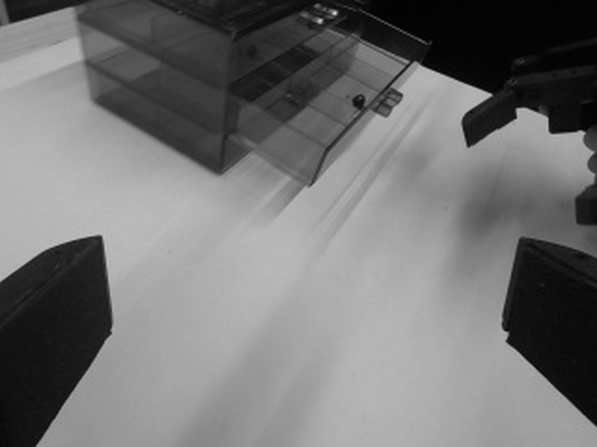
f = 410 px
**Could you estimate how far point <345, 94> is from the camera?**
40.7 centimeters.

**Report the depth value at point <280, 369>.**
21.4 centimeters.

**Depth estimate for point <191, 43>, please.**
23.5 centimeters.

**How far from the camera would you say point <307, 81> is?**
34.6 centimeters.

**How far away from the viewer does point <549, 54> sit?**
28.1 centimeters.

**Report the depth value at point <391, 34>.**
39.6 centimeters.

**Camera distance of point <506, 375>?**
24.3 centimeters.

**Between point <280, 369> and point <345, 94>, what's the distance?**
28.8 centimeters.

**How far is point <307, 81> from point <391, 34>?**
11.4 centimeters.

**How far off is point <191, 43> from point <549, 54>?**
23.5 centimeters.

